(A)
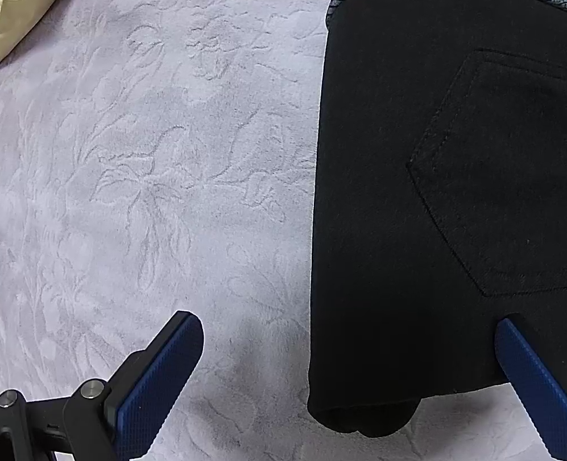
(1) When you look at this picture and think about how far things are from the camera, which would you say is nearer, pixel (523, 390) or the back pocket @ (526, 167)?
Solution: pixel (523, 390)
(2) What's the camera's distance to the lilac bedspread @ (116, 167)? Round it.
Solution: 19 centimeters
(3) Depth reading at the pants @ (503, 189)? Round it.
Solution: 10 centimeters
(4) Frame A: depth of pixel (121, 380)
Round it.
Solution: 8 centimeters
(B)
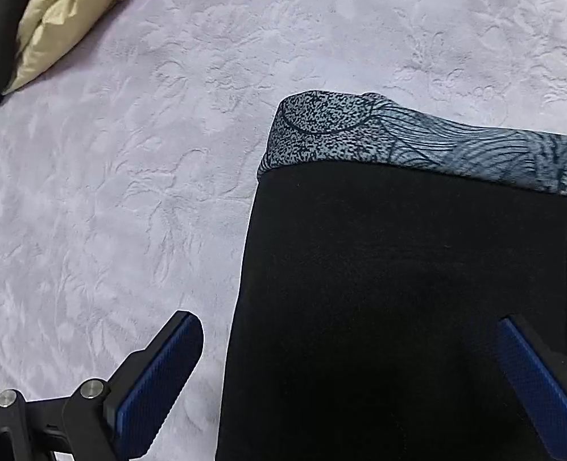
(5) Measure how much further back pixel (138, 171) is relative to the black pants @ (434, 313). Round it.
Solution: 10 centimeters
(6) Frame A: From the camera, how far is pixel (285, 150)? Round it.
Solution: 17 centimeters
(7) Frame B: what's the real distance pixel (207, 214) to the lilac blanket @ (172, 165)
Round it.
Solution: 5 centimeters
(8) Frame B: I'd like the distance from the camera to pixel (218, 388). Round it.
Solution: 20 centimeters
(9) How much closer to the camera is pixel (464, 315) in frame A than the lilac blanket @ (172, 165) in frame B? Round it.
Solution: 13 centimeters
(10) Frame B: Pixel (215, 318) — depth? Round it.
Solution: 21 centimeters
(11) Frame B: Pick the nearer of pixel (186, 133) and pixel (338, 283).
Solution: pixel (338, 283)
